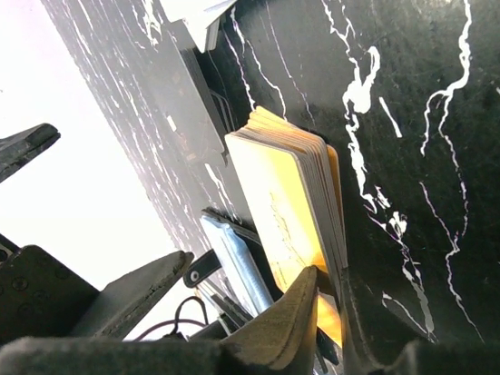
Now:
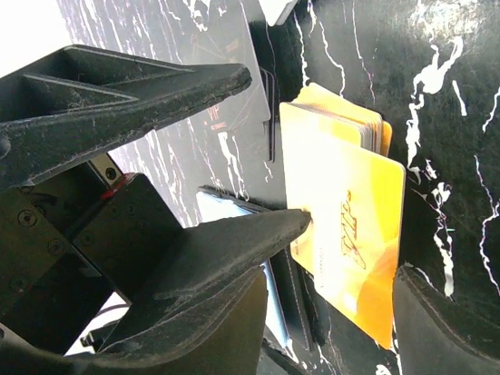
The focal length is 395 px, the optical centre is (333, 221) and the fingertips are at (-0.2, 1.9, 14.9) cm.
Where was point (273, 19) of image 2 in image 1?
[202, 45]
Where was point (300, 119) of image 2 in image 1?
[243, 149]
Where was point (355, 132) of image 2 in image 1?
[291, 160]
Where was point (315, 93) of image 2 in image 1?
[262, 117]
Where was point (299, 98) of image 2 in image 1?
[249, 124]
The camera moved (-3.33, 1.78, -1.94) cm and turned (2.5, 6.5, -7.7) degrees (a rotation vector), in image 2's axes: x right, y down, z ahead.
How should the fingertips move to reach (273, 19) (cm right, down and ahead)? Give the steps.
Match in image 1: (202, 45)
Lens distortion: small
Corrected for the turn = (202, 45) rotated by (-2.5, -6.5, 7.7) degrees = (178, 39)
Parallax in x = 178 - 273 = -95 px
Pixels from centre = 178 - 333 = -155 px
Depth = (focal length · move right - pixels from centre · move ahead) / parallax = (395 · (-3.33) - (-155) · (-1.94)) / (-95) = (-1315.35 - 300.7) / (-95) = -1616.05 / (-95) = 17.0 cm
Right of the camera = (x - centre x) · depth / focal length = (273 - 333) · 17.0 / 395 = -2.6 cm
Down from the camera = (y - centre y) · depth / focal length = (19 - 221) · 17.0 / 395 = -8.7 cm
From the fingertips = (right, down, depth) - fingertips = (-2.6, -8.7, 17.0) - (-0.2, 1.9, 14.9) = (-2.4, -10.6, 2.1) cm
If I closed now, would that point be between the fingertips? no
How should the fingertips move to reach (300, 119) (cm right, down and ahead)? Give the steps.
Match in image 1: (243, 149)
Lens distortion: small
Corrected for the turn = (243, 149) rotated by (-2.5, -6.5, 7.7) degrees = (205, 150)
Parallax in x = 205 - 300 = -95 px
Pixels from centre = 205 - 333 = -128 px
Depth = (focal length · move right - pixels from centre · move ahead) / parallax = (395 · (-3.33) - (-128) · (-1.94)) / (-95) = (-1315.35 - 248.32) / (-95) = -1563.67 / (-95) = 16.5 cm
Right of the camera = (x - centre x) · depth / focal length = (300 - 333) · 16.5 / 395 = -1.4 cm
Down from the camera = (y - centre y) · depth / focal length = (119 - 221) · 16.5 / 395 = -4.3 cm
From the fingertips = (right, down, depth) - fingertips = (-1.4, -4.3, 16.5) - (-0.2, 1.9, 14.9) = (-1.2, -6.2, 1.6) cm
If I closed now, would that point be between the fingertips? no
